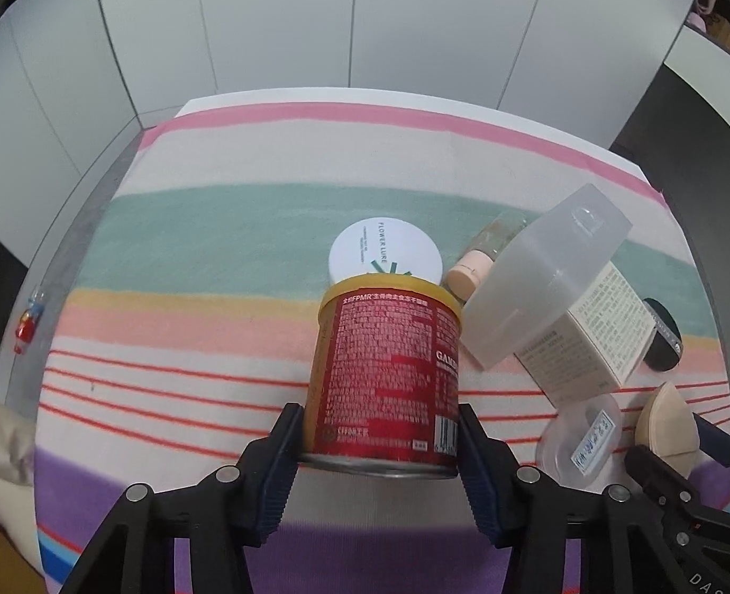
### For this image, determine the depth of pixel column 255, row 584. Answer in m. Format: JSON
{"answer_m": 0.096}

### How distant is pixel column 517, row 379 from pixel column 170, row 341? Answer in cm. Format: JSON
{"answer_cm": 18.1}

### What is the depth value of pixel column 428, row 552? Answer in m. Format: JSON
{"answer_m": 0.109}

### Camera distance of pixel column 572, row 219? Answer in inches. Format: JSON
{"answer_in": 3.8}

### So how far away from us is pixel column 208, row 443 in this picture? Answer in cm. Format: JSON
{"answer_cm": 12.6}

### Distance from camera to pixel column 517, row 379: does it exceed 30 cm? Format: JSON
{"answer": false}

